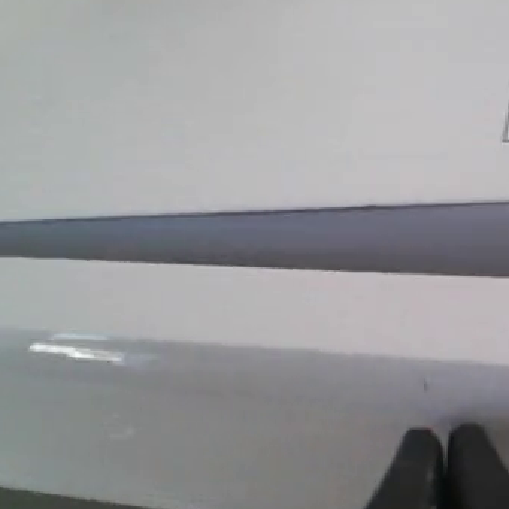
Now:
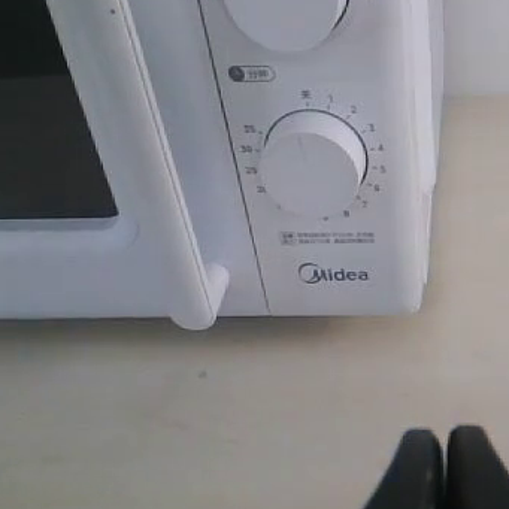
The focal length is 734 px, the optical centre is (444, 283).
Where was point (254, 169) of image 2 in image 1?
out of view
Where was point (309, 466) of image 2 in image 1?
out of view
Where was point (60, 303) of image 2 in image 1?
out of view
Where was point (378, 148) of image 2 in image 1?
out of view
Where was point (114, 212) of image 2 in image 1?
out of view
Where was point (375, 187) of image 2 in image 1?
out of view
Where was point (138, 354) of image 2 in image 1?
out of view
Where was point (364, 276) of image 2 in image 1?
out of view
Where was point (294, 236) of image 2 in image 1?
out of view
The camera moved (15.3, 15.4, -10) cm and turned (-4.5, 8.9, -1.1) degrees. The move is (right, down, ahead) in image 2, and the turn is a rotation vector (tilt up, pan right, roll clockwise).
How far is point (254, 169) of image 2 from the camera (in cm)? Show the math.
Same point in image 1: out of view, so can't triangulate
Depth by eye ≈ 33.4 cm
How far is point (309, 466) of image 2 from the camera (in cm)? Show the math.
Same point in image 1: out of view, so can't triangulate
Depth by eye ≈ 32.2 cm
